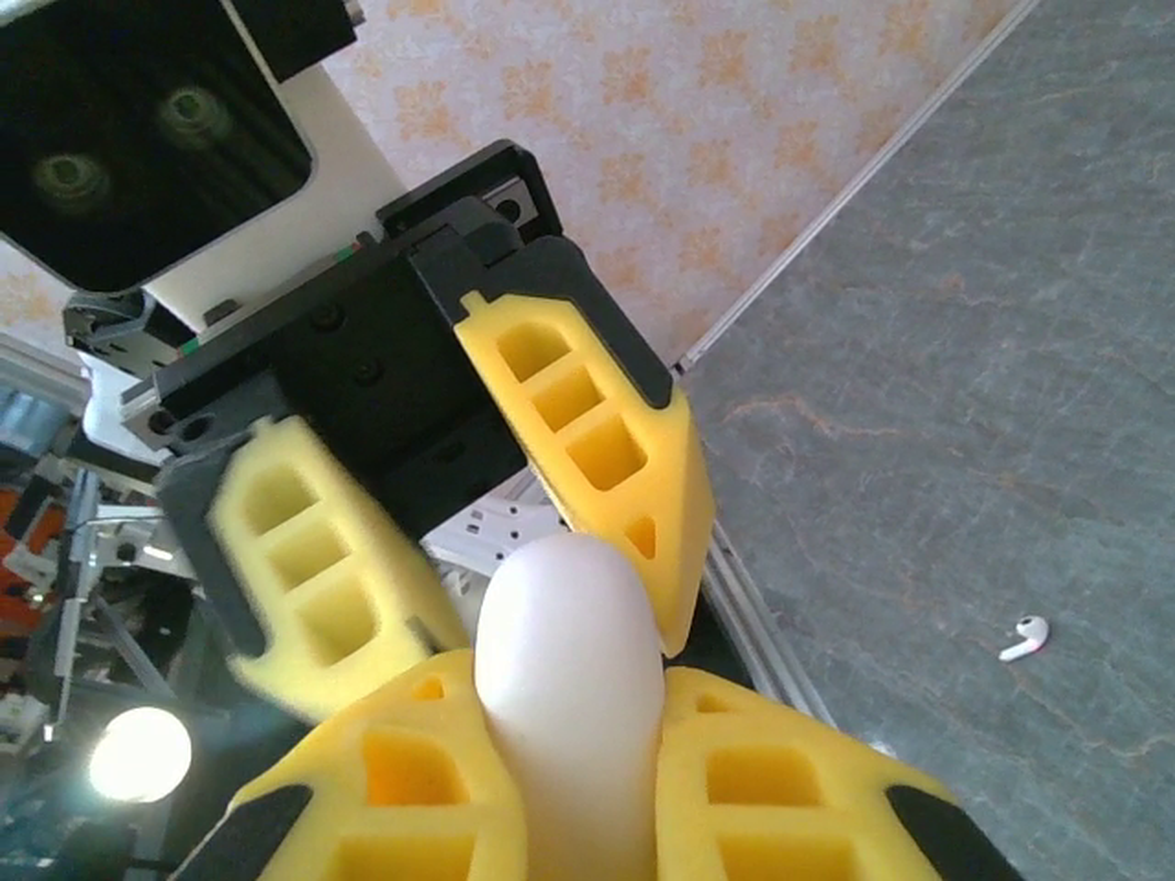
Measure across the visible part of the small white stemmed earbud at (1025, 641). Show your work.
Physical span: about 2.8 cm
Endpoints: (1015, 660), (1040, 617)
Span in pixels = sqrt((1040 - 1015)^2 + (660 - 617)^2) = 50 px
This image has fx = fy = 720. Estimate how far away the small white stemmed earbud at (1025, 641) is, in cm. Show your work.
Distance from the camera = focal length * physical span / span in pixels = 720 * 2.8 / 50 = 40.3 cm
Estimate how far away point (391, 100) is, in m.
0.621
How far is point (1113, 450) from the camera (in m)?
0.422
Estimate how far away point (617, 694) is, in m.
0.074
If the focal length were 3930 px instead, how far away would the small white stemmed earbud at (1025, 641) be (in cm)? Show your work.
Distance from the camera = focal length * physical span / span in pixels = 3930 * 2.8 / 50 = 220.1 cm
